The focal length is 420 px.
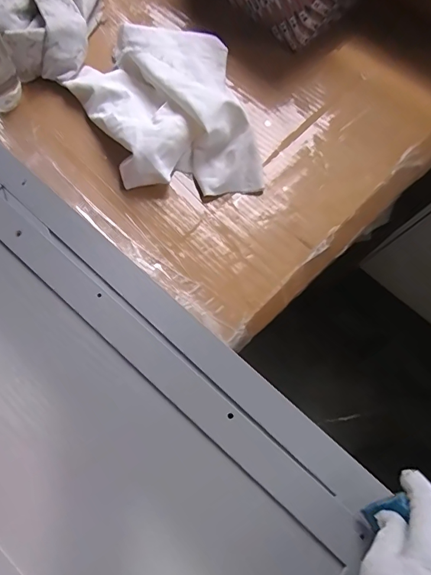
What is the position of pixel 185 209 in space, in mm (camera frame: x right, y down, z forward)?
(-47, -102, 546)

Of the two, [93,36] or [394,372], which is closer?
[93,36]

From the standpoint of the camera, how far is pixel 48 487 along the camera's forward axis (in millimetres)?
416

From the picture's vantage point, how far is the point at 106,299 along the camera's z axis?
0.464 m

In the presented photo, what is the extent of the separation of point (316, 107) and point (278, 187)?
15.0 cm

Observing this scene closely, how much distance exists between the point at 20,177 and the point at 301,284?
1.263 ft

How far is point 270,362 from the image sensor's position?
140.6 cm

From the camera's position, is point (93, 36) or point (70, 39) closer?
point (70, 39)

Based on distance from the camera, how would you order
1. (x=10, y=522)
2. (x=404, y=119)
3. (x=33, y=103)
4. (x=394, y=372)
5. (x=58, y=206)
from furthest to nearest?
(x=394, y=372)
(x=404, y=119)
(x=33, y=103)
(x=58, y=206)
(x=10, y=522)

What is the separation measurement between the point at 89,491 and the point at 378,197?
1.669ft

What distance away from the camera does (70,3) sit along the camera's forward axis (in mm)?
587

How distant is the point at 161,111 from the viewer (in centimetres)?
54.6

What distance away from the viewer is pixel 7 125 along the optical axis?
1.826 ft

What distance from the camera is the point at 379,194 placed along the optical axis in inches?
23.67

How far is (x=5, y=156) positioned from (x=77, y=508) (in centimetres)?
43.7

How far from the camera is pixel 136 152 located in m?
0.507

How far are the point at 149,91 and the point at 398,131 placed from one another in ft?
1.112

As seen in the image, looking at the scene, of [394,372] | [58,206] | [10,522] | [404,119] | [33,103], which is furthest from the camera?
[394,372]

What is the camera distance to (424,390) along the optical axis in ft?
4.216

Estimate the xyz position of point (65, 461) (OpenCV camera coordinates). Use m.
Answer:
(-0.169, 0.192, 0.429)

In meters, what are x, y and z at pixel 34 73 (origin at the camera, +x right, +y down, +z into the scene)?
(-0.262, -0.305, 0.552)

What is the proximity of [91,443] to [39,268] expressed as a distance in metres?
0.212

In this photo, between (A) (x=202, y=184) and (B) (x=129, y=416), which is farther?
(A) (x=202, y=184)
